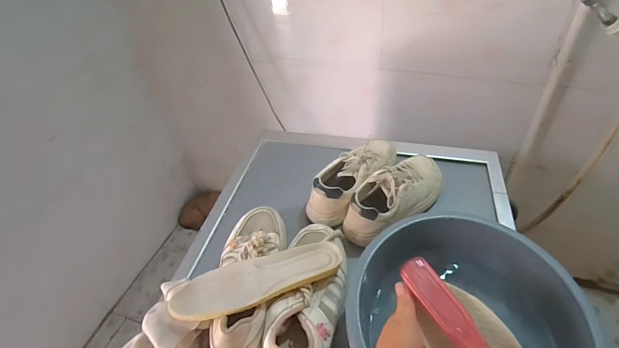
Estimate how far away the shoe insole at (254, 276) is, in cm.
48.5
